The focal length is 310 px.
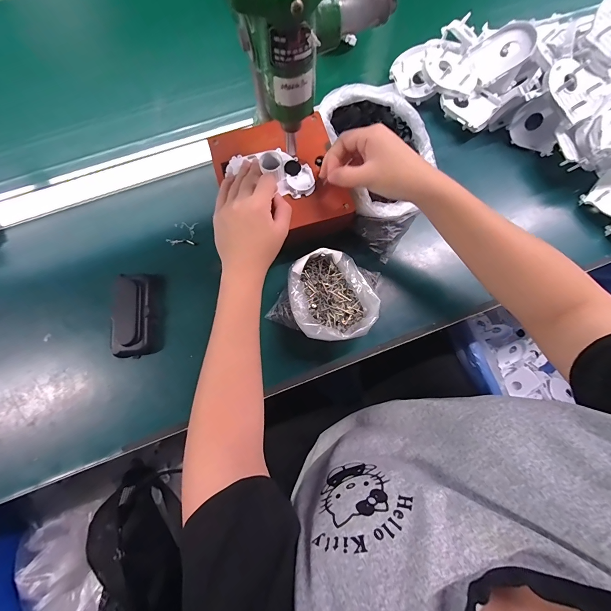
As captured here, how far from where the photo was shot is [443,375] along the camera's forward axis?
1.853 ft

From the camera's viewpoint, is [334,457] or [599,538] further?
[334,457]

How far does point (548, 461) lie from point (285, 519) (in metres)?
0.208

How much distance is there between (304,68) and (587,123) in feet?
1.403

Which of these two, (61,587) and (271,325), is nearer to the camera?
(271,325)

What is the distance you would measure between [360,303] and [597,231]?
37.4cm

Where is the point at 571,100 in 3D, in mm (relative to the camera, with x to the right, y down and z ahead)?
(354, -272, 397)

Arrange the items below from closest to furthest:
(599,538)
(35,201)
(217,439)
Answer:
(599,538), (217,439), (35,201)

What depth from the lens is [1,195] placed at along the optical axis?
43.9 cm

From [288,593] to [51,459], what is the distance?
331mm

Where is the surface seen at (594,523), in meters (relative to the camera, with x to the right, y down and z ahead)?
(0.174, 0.132, 0.184)

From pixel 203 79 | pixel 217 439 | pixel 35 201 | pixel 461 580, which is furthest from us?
pixel 203 79

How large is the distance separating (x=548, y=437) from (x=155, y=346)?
0.417m

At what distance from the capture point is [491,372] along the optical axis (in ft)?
1.816

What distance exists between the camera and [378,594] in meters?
0.200

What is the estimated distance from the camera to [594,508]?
0.629ft

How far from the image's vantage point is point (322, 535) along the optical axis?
24.2 centimetres

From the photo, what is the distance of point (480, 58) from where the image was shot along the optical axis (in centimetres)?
43.8

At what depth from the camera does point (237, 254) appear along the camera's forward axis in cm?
32.9

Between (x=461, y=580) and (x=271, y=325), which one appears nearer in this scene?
(x=461, y=580)

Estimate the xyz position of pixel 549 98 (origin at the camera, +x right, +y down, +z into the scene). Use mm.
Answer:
(327, -278, 401)

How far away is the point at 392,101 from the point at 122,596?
0.791m

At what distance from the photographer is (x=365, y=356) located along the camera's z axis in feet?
1.333
